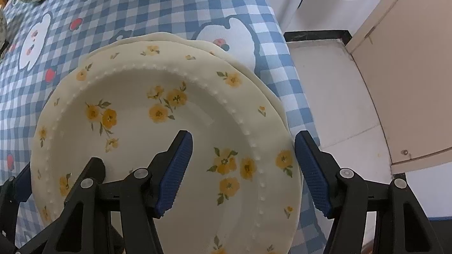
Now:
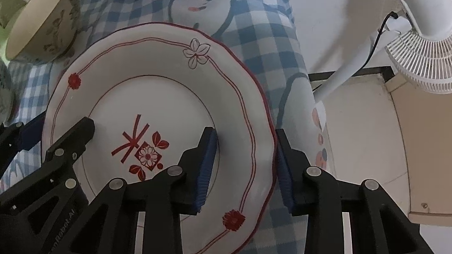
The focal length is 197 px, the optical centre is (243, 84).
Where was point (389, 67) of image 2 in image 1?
[345, 29]
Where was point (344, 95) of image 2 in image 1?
[306, 54]
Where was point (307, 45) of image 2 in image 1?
out of view
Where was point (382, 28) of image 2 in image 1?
out of view
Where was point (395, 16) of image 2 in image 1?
out of view
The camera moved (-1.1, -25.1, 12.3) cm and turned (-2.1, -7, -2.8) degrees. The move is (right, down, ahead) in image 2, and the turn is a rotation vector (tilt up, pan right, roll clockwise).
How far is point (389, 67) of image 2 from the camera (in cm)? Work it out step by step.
Match in image 1: (345, 29)
Lens distortion: too large to triangulate
Depth by eye ≈ 90.9 cm
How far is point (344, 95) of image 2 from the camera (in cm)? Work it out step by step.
Match in image 1: (306, 54)
Lens distortion: too large to triangulate
Depth by eye ≈ 92.3 cm
